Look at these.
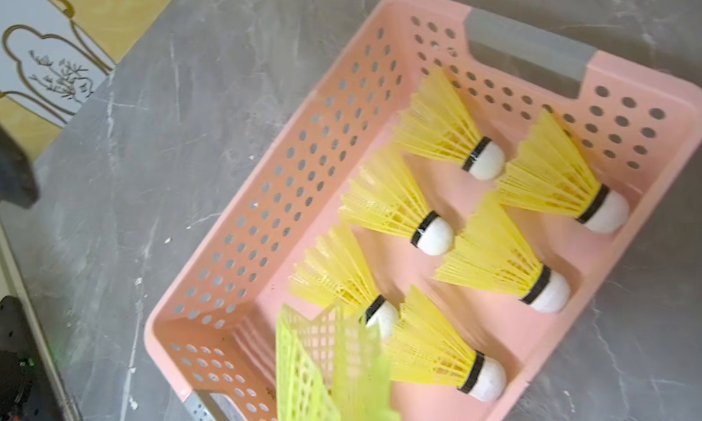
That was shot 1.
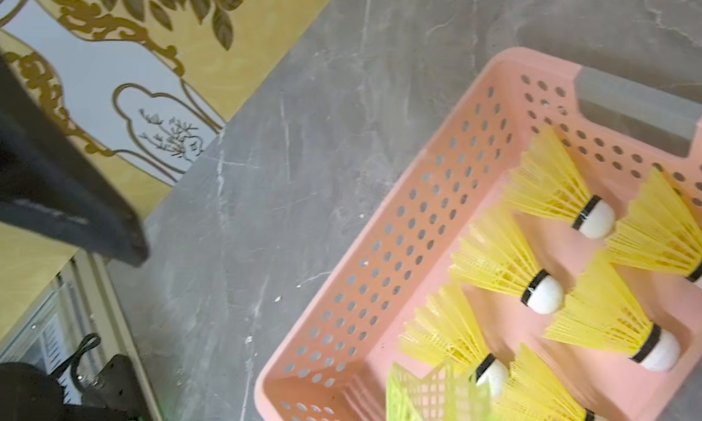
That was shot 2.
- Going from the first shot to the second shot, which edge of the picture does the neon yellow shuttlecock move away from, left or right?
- left
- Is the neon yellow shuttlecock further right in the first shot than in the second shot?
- no
